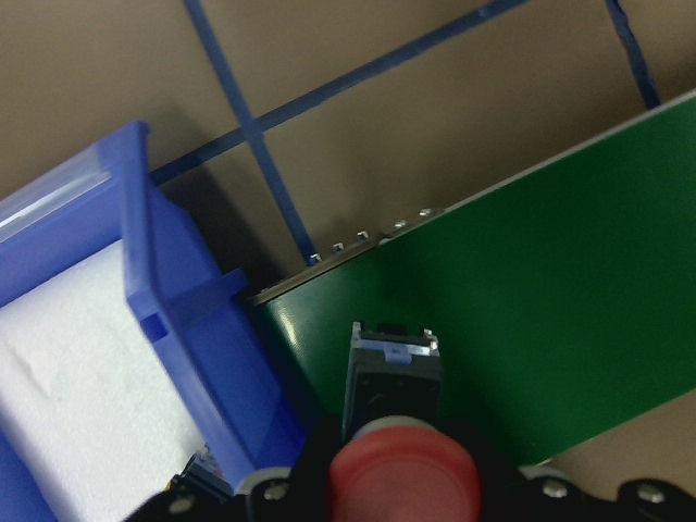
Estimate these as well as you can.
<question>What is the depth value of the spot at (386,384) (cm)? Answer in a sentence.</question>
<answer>That's 15.1 centimeters.</answer>
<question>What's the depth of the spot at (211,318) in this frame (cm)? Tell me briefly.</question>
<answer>24.9 centimeters.</answer>
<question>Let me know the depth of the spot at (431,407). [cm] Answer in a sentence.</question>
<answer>Its depth is about 15.1 centimeters.</answer>
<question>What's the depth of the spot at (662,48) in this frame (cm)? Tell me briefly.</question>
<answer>About 32.3 centimeters.</answer>
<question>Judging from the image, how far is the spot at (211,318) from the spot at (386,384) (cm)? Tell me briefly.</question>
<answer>Close to 12.6 centimeters.</answer>
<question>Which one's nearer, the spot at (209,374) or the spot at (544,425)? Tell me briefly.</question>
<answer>Closer: the spot at (209,374)</answer>
